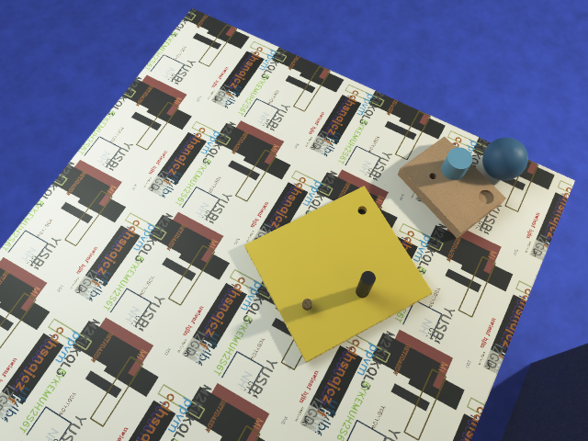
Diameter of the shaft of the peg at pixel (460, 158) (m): 0.032
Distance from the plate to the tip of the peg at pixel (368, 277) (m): 0.060
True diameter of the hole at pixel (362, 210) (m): 0.012
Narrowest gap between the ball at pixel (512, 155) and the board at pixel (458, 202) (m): 0.007
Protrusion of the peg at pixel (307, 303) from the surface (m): 0.012
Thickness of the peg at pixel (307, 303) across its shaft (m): 0.012
